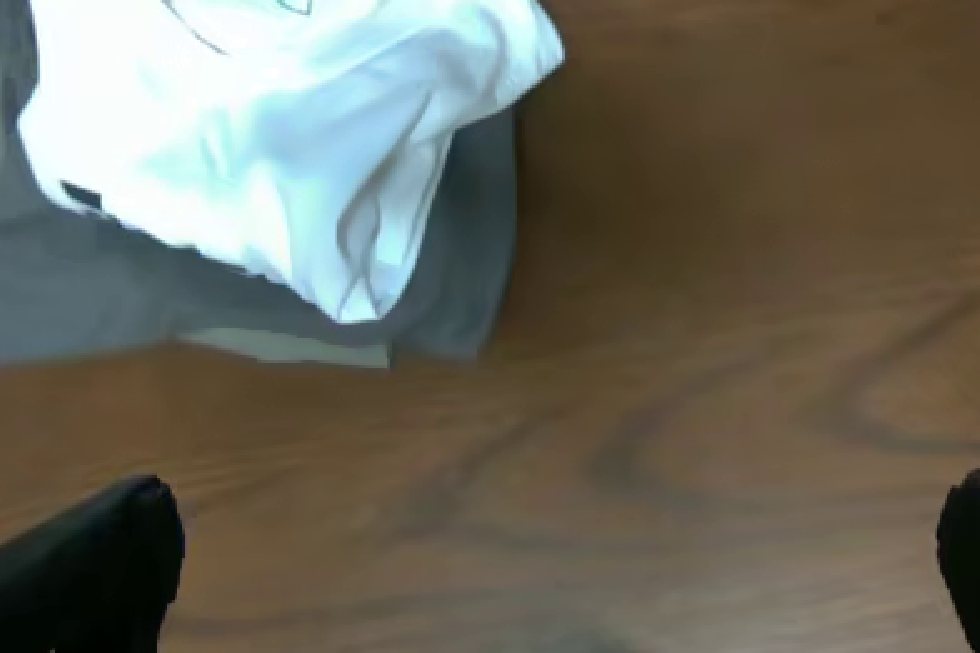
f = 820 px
- whats the distance gripper tips -> the white T-shirt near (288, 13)
Give it in metres.
= 0.321
- Which way is the fabric near (88, 291) from the gripper, left or right?
= left
- how far forward along the gripper's pointing direction is the fabric near (88, 291) relative to the finger tips
Give it in metres.
= 0.249
